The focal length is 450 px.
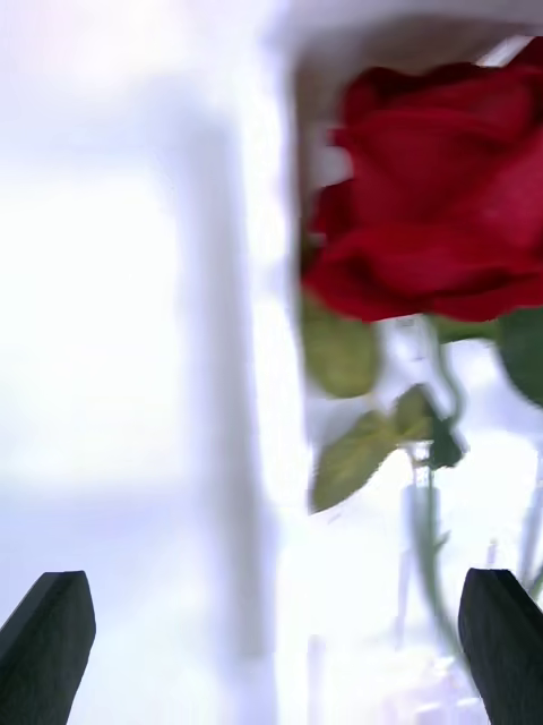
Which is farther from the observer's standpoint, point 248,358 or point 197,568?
point 197,568

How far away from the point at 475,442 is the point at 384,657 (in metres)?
0.149

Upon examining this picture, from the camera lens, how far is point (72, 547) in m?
0.224

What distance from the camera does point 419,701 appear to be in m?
0.283

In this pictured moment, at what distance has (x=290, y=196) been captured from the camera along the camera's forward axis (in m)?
0.177

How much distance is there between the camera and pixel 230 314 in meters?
0.191

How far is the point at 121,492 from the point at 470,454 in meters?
0.174

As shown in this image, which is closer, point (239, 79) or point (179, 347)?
point (239, 79)

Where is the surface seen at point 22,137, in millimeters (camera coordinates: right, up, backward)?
(-90, 84, -163)

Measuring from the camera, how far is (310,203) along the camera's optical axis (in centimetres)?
17.8

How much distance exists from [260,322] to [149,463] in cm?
8.6

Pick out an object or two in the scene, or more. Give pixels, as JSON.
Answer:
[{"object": "rose", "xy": [437, 214]}]

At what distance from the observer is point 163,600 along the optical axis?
0.240m

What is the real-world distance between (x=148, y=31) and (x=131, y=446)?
166 millimetres

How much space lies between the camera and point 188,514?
0.223 m

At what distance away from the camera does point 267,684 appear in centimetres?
26.8

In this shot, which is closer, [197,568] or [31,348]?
[31,348]

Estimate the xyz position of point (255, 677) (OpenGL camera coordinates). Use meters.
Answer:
(-0.006, -0.189, -0.265)
